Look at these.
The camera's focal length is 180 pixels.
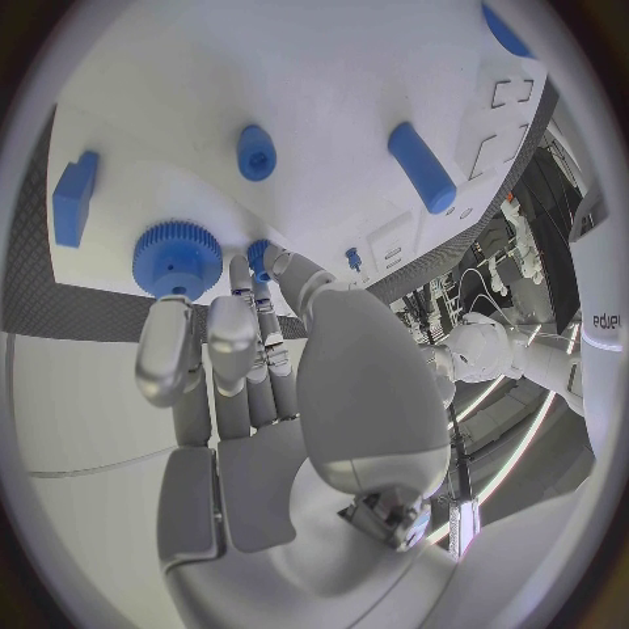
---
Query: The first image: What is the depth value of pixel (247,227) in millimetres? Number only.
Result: 105
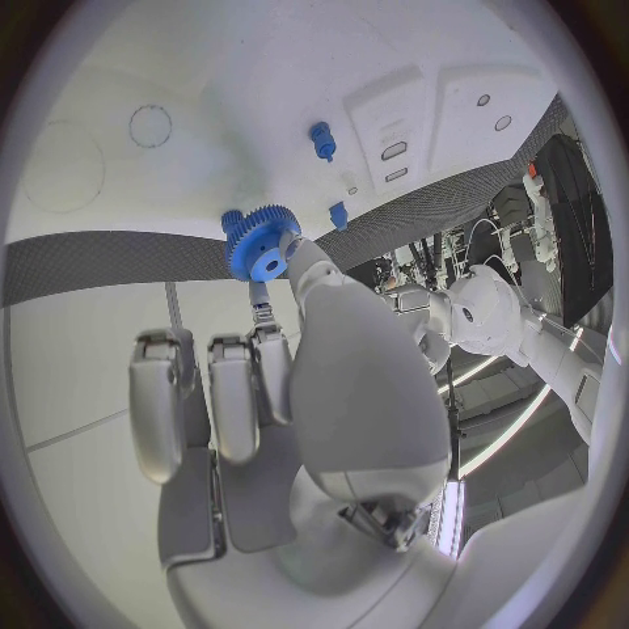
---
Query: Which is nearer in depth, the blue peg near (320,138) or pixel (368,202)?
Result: blue peg near (320,138)
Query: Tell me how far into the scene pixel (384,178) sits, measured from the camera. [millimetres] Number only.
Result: 157
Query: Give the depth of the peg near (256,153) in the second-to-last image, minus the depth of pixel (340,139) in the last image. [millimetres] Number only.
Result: -57
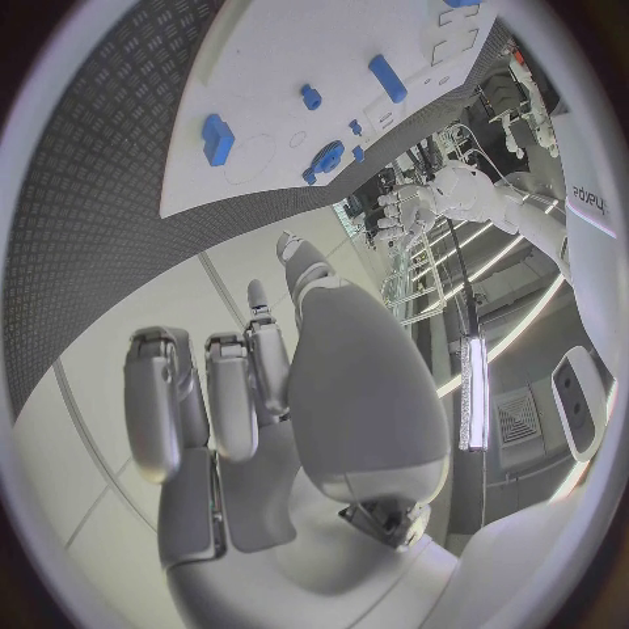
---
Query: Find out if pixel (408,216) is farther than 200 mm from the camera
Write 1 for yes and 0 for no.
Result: 1
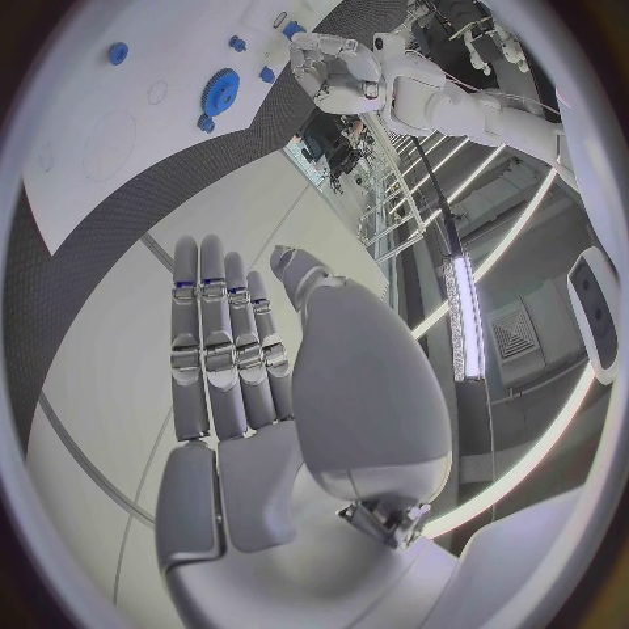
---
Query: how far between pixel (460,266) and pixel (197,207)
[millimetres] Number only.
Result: 1467
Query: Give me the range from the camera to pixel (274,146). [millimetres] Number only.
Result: 525
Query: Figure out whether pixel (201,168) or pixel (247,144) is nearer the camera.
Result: pixel (201,168)
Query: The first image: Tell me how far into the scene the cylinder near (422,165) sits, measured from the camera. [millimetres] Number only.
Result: 59
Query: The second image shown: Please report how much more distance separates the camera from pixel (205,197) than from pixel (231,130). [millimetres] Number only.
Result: 40
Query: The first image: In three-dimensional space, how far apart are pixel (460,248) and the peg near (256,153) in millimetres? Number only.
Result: 533
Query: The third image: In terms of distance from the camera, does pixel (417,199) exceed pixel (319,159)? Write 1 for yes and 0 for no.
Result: 1
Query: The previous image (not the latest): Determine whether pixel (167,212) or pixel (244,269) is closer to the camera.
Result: pixel (167,212)
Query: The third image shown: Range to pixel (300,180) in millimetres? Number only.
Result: 295
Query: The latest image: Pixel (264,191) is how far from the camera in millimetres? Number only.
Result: 1190
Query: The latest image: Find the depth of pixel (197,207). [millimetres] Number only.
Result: 975
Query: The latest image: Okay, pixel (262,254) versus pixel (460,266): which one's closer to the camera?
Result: pixel (460,266)
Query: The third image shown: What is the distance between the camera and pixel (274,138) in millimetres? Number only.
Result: 149
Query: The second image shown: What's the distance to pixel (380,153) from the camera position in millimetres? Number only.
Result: 121
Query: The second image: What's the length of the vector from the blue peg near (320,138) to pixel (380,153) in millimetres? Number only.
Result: 64
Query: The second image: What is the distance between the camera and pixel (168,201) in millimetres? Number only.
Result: 97
